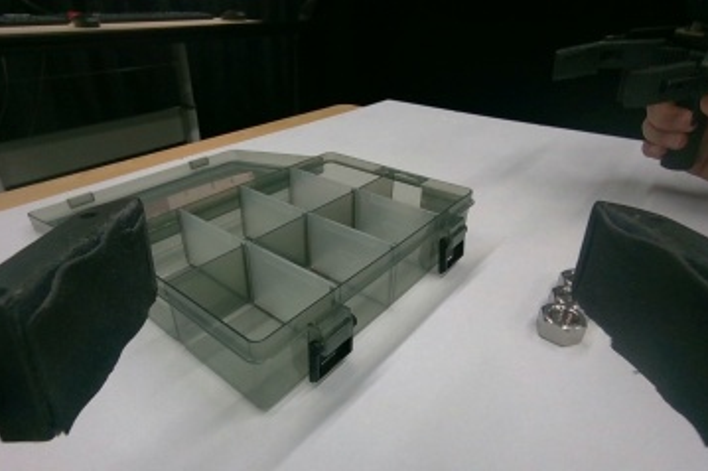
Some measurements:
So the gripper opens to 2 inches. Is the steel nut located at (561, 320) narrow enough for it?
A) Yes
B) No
A
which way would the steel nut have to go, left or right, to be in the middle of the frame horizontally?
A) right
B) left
B
